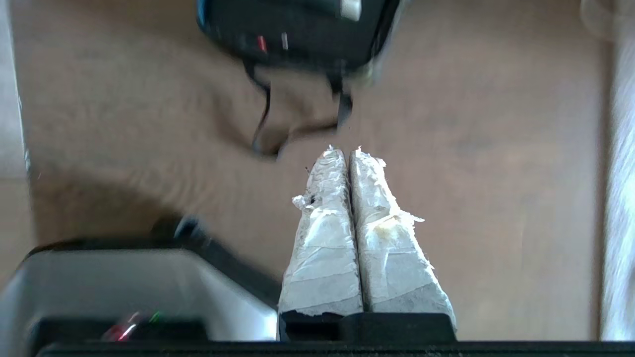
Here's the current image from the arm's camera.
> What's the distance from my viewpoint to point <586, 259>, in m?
Maybe 0.629 m.
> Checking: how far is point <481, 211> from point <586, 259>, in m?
0.236 m
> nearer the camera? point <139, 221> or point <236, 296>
Looks like point <236, 296>.
